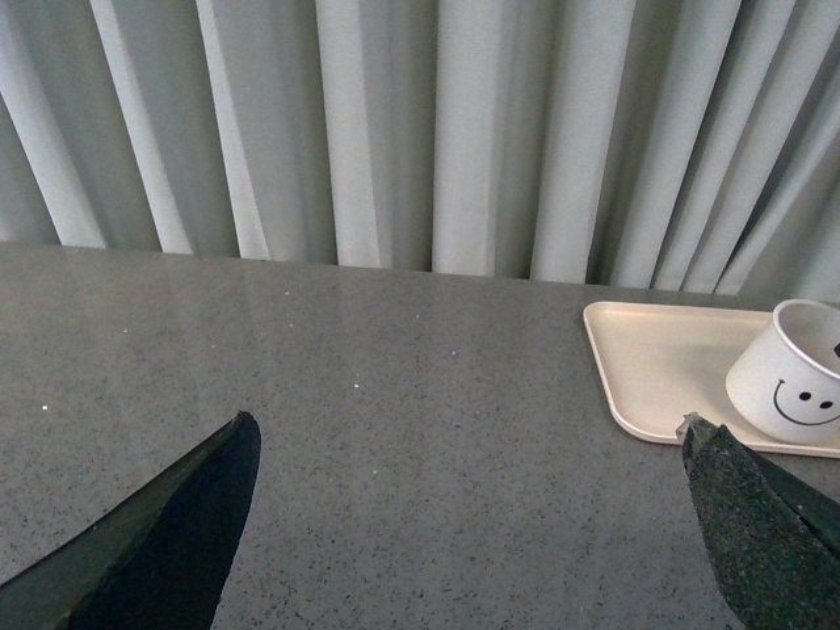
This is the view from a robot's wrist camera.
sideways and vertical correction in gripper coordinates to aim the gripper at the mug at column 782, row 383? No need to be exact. 28 centimetres to the right and 18 centimetres down
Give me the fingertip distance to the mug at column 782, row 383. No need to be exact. 42 centimetres
